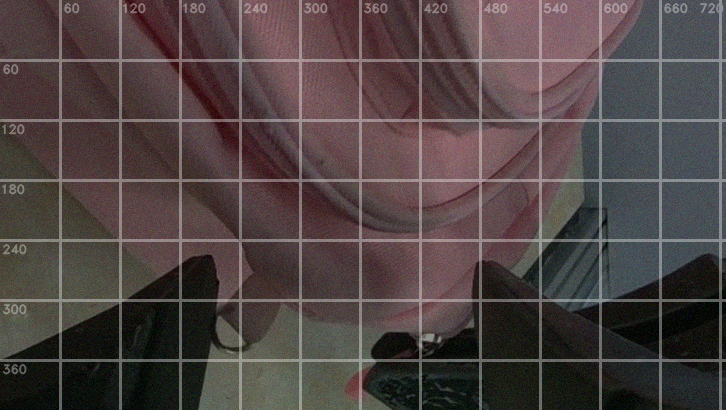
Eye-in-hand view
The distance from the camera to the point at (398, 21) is 12.1 cm.
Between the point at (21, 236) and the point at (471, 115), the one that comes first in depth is the point at (471, 115).
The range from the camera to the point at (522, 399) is 10.7 cm.
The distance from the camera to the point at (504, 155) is 17.4 cm.
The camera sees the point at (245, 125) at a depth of 11.9 cm.
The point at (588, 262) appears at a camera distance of 64.7 cm.
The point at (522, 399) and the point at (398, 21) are 7.7 cm apart.
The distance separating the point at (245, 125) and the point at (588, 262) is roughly 59.6 cm.
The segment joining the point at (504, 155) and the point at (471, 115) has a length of 3.7 cm.
